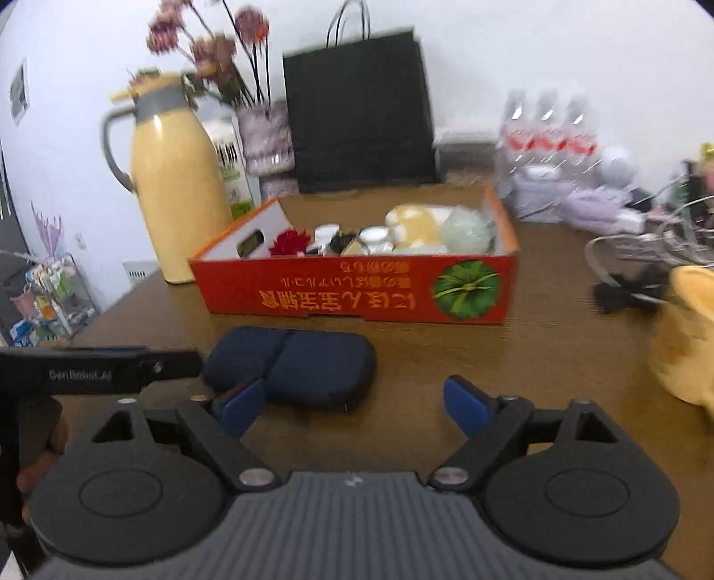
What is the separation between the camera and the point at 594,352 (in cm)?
22.3

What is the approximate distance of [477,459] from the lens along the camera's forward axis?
0.06m

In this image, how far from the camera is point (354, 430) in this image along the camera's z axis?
0.683 ft

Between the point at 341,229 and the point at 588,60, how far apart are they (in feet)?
1.84

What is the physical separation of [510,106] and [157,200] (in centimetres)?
59.2

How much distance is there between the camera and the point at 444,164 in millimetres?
500

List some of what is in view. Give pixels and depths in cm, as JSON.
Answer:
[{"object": "box", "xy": [357, 290], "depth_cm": 28.7}]

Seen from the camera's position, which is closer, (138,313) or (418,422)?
(418,422)

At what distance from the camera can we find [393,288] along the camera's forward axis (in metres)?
0.28

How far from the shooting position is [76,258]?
123.3 cm

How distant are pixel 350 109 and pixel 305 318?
1.228ft

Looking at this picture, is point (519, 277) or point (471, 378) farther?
point (519, 277)

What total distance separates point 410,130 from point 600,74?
1.297ft

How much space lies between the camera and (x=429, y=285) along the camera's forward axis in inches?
10.47

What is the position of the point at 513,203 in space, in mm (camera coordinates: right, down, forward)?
(254, -157, 486)

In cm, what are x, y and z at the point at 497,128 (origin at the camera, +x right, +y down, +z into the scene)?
(25.5, -31.4, 51.5)

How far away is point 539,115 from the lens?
463 millimetres

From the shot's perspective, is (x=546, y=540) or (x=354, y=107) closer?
(x=546, y=540)
